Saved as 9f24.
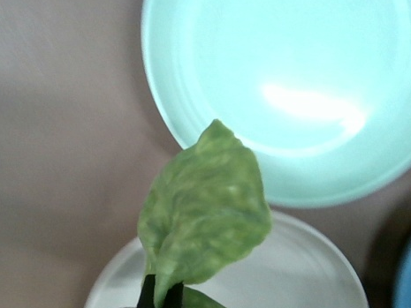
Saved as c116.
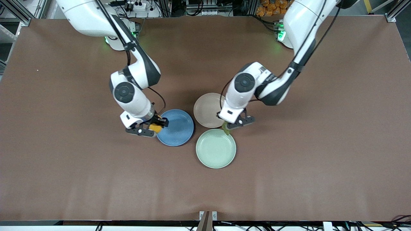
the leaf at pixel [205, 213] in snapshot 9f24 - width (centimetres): 7
